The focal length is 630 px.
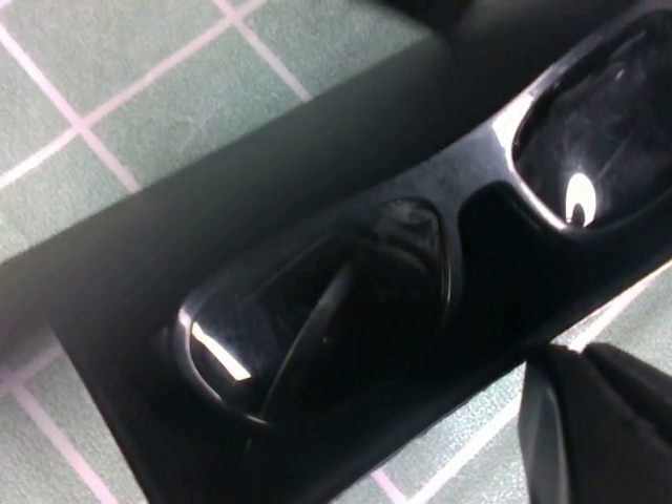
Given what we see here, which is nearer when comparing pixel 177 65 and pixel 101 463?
pixel 101 463

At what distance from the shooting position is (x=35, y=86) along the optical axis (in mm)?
152

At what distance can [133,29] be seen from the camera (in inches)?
6.11

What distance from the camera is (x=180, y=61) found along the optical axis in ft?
0.508

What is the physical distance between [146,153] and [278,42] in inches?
1.67

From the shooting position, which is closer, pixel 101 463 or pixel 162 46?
pixel 101 463

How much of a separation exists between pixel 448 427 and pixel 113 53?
0.118 m

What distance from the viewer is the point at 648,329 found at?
0.146 metres

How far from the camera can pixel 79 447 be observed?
135 mm

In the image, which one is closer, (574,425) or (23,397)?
(574,425)

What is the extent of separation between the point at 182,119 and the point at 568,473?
117 mm

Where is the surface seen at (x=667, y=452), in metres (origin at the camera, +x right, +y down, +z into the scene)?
(0.039, 0.022, 0.075)

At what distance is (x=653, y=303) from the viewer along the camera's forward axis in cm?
14.7

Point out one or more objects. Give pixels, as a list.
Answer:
- glasses (347,295)
- case (159,240)

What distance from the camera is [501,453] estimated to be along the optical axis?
0.139 metres

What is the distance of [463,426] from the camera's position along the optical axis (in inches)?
5.50

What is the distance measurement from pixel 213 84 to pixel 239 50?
0.43 inches

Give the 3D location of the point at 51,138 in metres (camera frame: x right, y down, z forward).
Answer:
(-0.066, -0.029, 0.149)
